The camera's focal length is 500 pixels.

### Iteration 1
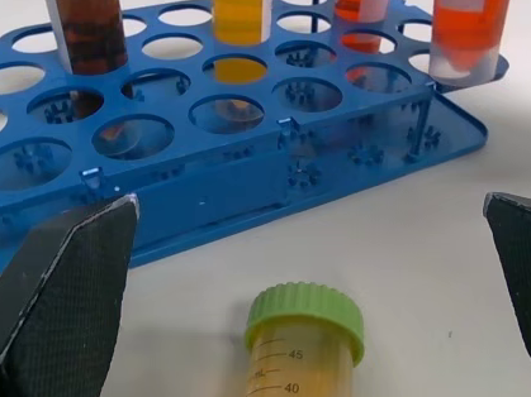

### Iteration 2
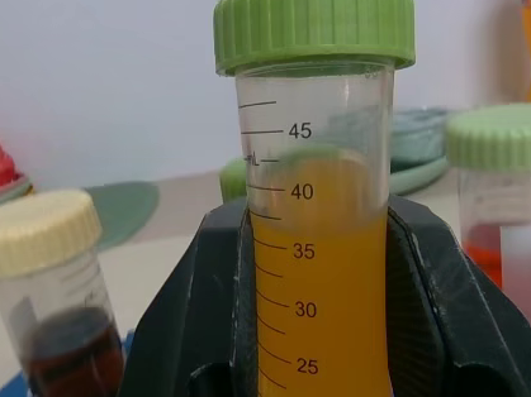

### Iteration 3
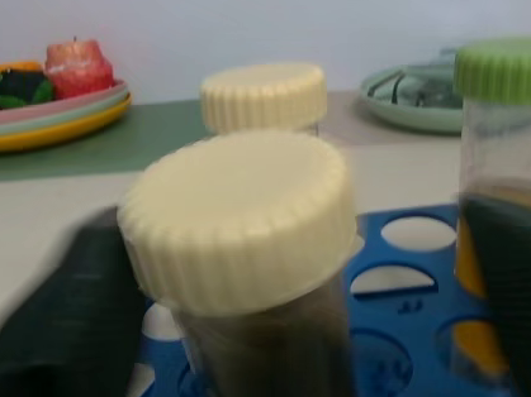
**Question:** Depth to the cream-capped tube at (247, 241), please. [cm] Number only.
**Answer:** 6.4

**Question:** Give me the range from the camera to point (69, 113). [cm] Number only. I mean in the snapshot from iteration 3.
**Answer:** 46.7

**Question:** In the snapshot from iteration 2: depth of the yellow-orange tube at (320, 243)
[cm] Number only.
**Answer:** 8.1

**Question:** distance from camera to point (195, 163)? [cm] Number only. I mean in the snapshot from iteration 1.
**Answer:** 17.5

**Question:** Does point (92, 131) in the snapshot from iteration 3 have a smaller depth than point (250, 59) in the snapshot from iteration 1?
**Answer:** no

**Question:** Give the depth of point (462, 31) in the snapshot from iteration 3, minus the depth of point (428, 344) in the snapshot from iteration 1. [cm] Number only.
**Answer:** 38.2

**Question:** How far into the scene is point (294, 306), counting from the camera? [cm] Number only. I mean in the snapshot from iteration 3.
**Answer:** 7.4

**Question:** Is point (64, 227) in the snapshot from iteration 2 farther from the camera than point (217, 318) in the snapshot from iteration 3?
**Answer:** yes

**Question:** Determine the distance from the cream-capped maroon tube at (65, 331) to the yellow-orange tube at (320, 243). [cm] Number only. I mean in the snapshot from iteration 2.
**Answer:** 9.5

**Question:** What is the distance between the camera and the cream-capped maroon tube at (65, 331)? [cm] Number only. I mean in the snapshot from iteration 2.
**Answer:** 14.3

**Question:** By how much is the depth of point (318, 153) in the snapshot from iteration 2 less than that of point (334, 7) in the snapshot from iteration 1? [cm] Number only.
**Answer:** 18.8

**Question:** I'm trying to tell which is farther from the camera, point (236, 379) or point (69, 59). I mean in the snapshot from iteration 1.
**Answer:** point (69, 59)

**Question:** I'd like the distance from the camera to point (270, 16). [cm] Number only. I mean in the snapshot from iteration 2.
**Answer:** 7.2

